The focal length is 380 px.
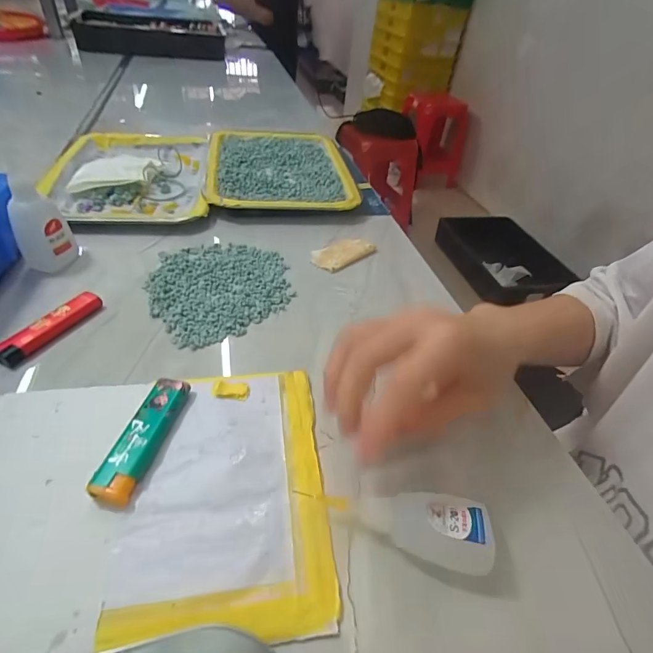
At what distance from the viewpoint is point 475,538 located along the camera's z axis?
19.1cm

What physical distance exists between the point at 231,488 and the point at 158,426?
0.06 metres

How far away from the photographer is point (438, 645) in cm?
17.6

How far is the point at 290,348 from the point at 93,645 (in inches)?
7.92

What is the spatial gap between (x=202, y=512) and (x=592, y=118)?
172.6cm

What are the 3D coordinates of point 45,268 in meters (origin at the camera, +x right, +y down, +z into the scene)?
(-0.257, -0.053, 0.351)

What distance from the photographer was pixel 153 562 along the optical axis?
18.7cm

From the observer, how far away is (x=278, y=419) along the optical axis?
0.25 meters

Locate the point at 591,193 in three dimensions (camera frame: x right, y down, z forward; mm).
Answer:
(1103, -553, 1599)

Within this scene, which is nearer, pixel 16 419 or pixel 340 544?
pixel 340 544

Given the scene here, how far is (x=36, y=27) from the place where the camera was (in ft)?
3.79

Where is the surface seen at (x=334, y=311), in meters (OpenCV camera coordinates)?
(0.007, -0.014, 0.346)

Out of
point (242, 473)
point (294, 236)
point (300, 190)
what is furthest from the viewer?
point (300, 190)

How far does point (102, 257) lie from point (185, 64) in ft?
3.61

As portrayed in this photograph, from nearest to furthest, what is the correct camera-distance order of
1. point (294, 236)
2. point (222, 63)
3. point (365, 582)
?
point (365, 582), point (294, 236), point (222, 63)

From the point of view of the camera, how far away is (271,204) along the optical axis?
0.44 m

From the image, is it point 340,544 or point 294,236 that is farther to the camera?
point 294,236

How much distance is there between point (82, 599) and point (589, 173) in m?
1.89

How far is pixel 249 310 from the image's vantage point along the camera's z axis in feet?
1.07

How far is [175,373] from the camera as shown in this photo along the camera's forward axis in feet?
0.91

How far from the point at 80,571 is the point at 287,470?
0.11 metres

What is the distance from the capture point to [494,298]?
1704mm

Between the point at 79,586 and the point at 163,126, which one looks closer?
the point at 79,586
